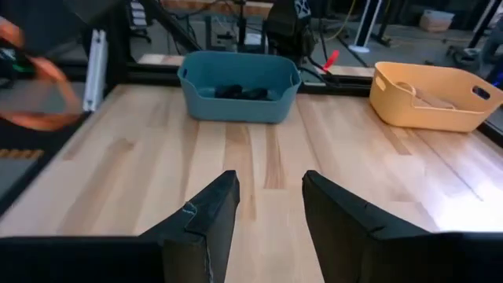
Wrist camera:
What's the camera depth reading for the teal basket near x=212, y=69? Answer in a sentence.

The camera is 51.6 centimetres from the teal basket near x=212, y=69.

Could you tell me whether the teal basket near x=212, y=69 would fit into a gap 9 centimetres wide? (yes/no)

No.

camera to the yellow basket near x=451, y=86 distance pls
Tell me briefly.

Roughly 53.6 centimetres.

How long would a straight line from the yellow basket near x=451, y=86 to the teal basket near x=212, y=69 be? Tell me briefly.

Around 50.4 centimetres, point to point.

